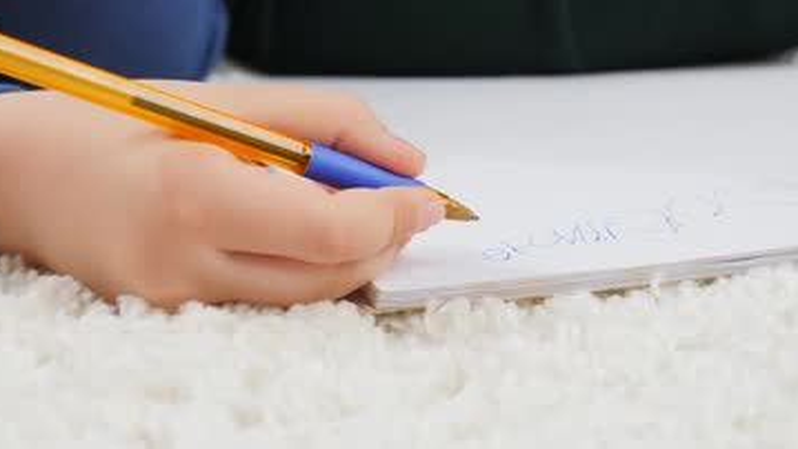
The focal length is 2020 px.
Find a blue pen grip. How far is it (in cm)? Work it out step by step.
Position in the image: (350, 172)
Endpoints: (312, 163), (421, 185)
Apparent size = √((421 − 312)² + (185 − 163)²) = 111 px
Physical size ≈ 2.7 cm
Depth = focal length × physical size ÷ apparent size = 2020 × 2.7 ÷ 111 = 49.1 cm
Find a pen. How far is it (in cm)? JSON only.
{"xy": [145, 101], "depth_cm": 46.3}
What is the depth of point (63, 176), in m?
0.486
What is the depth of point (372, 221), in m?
0.456
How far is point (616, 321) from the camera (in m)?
0.464
